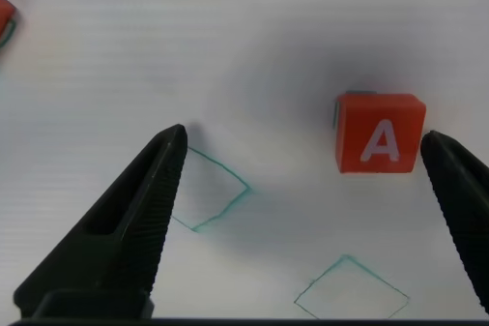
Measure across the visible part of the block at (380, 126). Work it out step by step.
Actual size ≈ 3.1 cm
Endpoints: (380, 94), (380, 172)
Size in pixels = 172 - 94 = 78 px
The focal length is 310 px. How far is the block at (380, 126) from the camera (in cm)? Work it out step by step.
Distance = focal length · actual size / size in pixels = 310 · 3.1 / 78 = 12.3 cm
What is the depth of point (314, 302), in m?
0.185
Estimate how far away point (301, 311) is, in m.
0.188
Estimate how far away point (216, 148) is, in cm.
13.9
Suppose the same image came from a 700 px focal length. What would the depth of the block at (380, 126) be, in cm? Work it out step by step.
Distance = focal length · actual size / size in pixels = 700 · 3.1 / 78 = 27.8 cm
